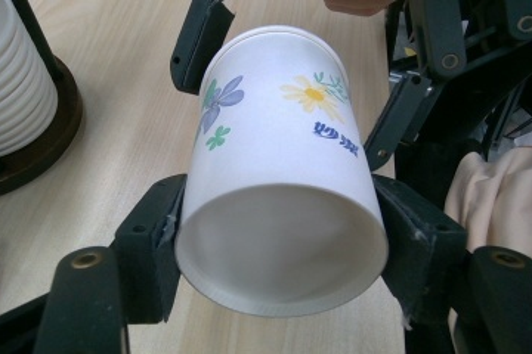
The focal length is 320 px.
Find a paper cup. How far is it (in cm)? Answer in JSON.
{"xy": [281, 241], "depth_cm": 7.4}
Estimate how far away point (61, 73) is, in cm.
18.6
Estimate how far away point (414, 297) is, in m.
0.070
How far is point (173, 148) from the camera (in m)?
0.192
